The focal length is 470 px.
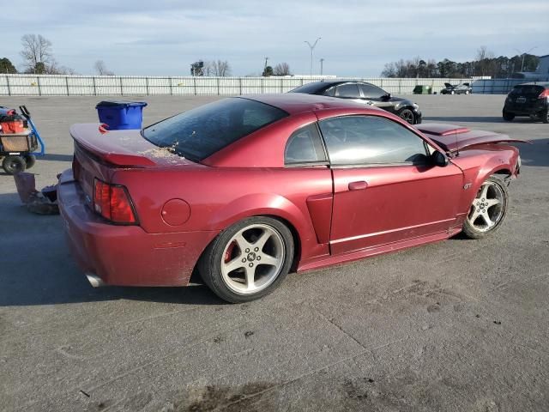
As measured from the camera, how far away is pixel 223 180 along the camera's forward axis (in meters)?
3.11

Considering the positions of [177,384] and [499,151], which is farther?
[499,151]

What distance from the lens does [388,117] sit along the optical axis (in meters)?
3.96

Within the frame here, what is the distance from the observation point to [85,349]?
2814mm

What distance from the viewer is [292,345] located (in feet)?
9.57

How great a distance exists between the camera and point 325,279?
3848 mm

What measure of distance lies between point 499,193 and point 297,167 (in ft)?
8.41

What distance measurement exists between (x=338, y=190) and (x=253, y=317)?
44.0 inches

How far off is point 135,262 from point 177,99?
32236mm

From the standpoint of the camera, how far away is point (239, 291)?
11.0 feet

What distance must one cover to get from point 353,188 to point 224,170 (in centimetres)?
104

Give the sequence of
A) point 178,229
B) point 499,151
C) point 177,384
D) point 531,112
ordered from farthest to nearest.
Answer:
point 531,112
point 499,151
point 178,229
point 177,384

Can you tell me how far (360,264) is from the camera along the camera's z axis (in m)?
4.14

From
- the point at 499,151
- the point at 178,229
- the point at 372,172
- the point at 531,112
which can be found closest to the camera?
the point at 178,229

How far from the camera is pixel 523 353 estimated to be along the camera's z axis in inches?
114

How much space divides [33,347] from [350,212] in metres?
2.33

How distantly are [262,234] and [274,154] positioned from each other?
0.58 metres

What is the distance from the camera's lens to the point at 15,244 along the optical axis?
4375 millimetres

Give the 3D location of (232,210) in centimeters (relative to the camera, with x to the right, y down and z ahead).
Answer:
(-28, 3, 310)

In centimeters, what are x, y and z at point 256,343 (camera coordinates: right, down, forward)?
(-11, 85, 292)

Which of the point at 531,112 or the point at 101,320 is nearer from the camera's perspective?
the point at 101,320

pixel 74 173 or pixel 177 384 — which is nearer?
pixel 177 384

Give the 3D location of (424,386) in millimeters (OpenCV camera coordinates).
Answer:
(818, 986, 2574)
